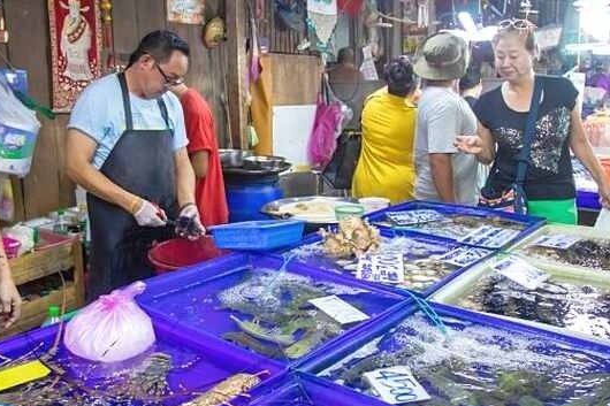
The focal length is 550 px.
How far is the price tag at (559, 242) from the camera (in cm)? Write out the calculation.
Edge pixels: (534, 241), (578, 241)
Actual size ≈ 22.2 cm
Size in pixels = 578 − 534 = 44 px
Distance from the camera = focal length × actual size ÷ size in pixels = 550 × 22.2 ÷ 44 = 277.5 cm
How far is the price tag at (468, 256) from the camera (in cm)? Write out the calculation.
Edge pixels: (439, 257), (491, 251)
Actual size ≈ 23.3 cm
Size in pixels = √((491 − 439)² + (257 − 251)²) = 52 px
Distance from the camera = focal length × actual size ÷ size in pixels = 550 × 23.3 ÷ 52 = 246.4 cm
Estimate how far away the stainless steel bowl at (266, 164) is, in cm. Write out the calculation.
Edge pixels: (242, 162), (290, 165)
Actual size ≈ 40.8 cm
Size in pixels = √((290 − 242)² + (165 − 162)²) = 48 px
Distance from the camera = focal length × actual size ÷ size in pixels = 550 × 40.8 ÷ 48 = 467.5 cm
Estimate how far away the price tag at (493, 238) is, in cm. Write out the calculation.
Edge pixels: (458, 241), (520, 232)
Actual size ≈ 31.1 cm
Size in pixels = √((520 − 458)² + (241 − 232)²) = 63 px
Distance from the camera = focal length × actual size ÷ size in pixels = 550 × 31.1 ÷ 63 = 271.5 cm
